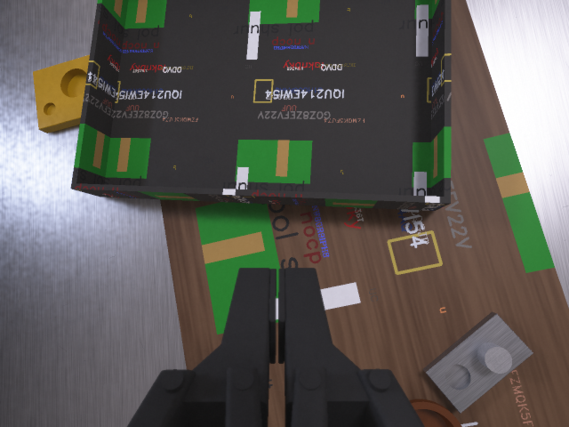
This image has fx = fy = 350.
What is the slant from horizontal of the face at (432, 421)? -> around 0 deg
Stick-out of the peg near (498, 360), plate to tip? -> around 0.5 inches
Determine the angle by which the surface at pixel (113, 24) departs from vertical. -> around 0 deg
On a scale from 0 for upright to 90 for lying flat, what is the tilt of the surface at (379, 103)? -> around 90 deg
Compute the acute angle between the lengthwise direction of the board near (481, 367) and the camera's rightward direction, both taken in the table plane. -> around 40 deg
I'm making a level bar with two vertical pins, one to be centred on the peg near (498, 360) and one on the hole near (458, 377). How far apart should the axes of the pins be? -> around 1.1 inches
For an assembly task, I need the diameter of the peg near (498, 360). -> around 0.7 inches
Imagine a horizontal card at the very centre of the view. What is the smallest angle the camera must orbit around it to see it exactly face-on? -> around 11 deg
